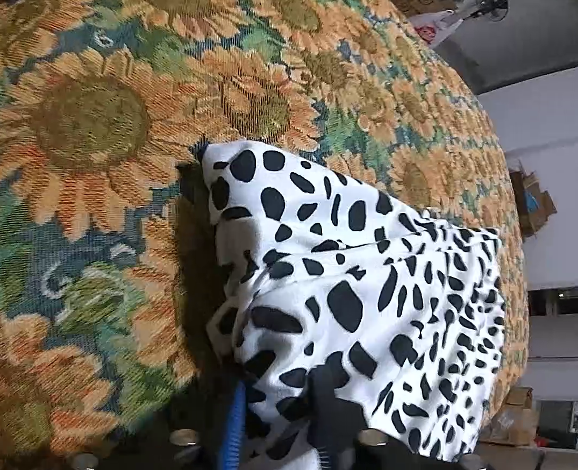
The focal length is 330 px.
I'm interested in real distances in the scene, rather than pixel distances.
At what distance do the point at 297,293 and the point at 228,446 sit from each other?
0.162ft

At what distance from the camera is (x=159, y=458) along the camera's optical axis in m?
0.06

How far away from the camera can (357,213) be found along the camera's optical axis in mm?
136

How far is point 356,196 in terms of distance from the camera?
0.448ft

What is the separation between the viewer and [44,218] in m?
0.08

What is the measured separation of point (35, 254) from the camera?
7.8 cm

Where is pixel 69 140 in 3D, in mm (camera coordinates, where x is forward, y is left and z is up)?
(89, 72, 34)

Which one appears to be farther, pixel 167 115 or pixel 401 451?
pixel 167 115

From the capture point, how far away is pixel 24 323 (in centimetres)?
7.2

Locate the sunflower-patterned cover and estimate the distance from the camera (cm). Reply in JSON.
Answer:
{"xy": [66, 125], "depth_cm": 8.9}

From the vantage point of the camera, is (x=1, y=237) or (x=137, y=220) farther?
(x=137, y=220)

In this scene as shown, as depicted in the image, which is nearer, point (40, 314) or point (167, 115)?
point (40, 314)

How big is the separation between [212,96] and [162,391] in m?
0.12

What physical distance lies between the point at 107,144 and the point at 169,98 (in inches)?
1.27

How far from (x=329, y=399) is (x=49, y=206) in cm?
10.4

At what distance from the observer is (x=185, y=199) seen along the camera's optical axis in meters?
0.12

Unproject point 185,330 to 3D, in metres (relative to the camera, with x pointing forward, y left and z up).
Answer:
(0.106, 0.036, -0.032)

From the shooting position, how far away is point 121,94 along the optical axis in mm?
104
